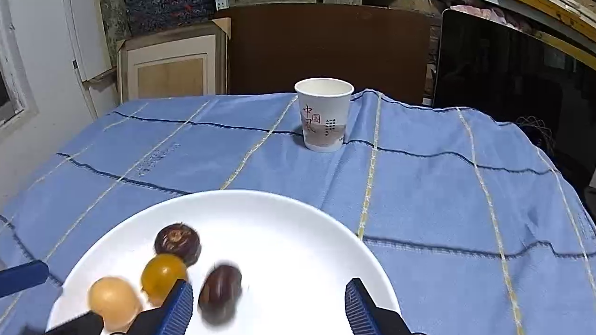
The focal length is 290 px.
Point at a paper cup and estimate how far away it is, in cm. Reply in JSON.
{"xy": [324, 98], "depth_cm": 31.2}
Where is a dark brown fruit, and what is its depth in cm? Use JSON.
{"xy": [180, 241], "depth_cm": 23.0}
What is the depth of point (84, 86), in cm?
114.8
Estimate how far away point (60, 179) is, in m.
0.371
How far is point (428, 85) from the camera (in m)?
0.978
